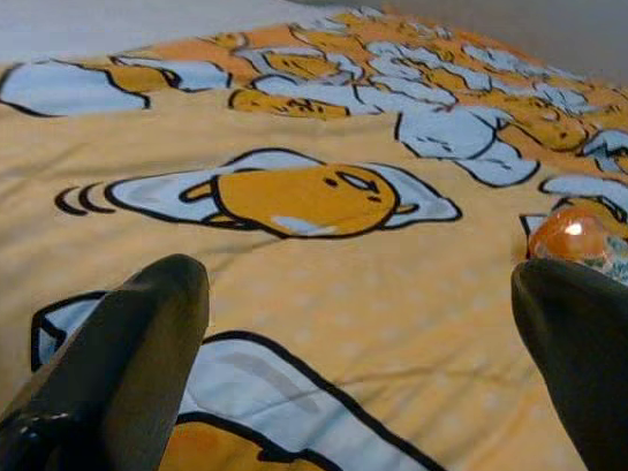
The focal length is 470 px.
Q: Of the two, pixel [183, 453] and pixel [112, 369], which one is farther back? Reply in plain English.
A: Out of pixel [183, 453] and pixel [112, 369], the one further from the camera is pixel [183, 453].
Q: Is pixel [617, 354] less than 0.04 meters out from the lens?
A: No.
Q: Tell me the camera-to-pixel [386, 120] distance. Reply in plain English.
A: Looking through the camera, pixel [386, 120] is about 0.568 meters away.
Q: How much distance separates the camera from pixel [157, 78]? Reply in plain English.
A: Relative to the camera, pixel [157, 78] sits at a depth of 0.543 meters.
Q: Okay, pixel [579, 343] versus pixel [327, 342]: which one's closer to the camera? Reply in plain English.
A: Of pixel [579, 343] and pixel [327, 342], the lower depth value goes to pixel [579, 343].
